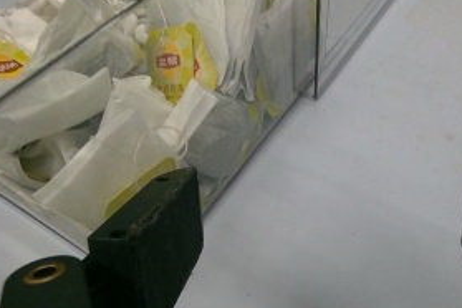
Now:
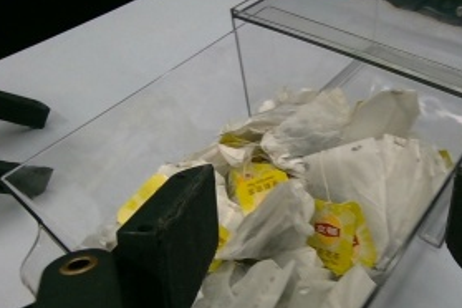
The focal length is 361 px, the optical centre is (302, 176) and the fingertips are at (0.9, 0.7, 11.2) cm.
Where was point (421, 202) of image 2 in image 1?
[260, 12]
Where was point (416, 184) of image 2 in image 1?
out of view
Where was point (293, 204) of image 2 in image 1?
[113, 24]
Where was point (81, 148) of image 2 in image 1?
out of view
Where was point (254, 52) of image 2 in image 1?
out of view
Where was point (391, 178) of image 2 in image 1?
out of view
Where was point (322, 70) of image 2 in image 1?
out of view
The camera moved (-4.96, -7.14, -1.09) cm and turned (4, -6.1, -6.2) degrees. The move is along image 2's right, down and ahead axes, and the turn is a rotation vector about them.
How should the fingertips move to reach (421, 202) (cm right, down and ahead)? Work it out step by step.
Same point in image 1: (260, 12)
Lens distortion: small
With the camera's turn undone = (260, 12) rotated by (-4, 6.1, 6.2) degrees = (315, 41)
Shift in y = 41 - 202 = -161 px
Pixels from centre = 41 - 176 = -135 px
Depth = (focal length · move down - pixels from centre · move ahead) / shift = (361 · (-7.14) - (-135) · (-1.09)) / (-161) = (-2577.54 - 147.15) / (-161) = -2724.69 / (-161) = 16.9 cm
Right of the camera = (x - centre x) · depth / focal length = (421 - 302) · 16.9 / 361 = 5.6 cm
Down from the camera = (y - centre y) · depth / focal length = (202 - 176) · 16.9 / 361 = 1.2 cm
Offset = (right, down, depth) - fingertips = (5.6, 1.2, 16.9) - (0.9, 0.7, 11.2) = (4.7, 0.5, 5.7) cm
Between the fingers? no
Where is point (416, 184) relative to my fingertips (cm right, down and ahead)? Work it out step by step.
Same point in image 1: out of view, so can't triangulate
Depth ≈ 16.7 cm
Right of the camera = (x - centre x) · depth / focal length = (416 - 302) · 16.7 / 361 = 5.3 cm
Down from the camera = (y - centre y) · depth / focal length = (184 - 176) · 16.7 / 361 = 0.4 cm
Offset = (right, down, depth) - fingertips = (5.3, 0.4, 16.7) - (0.9, 0.7, 11.2) = (4.4, -0.3, 5.5) cm
Between the fingers? no
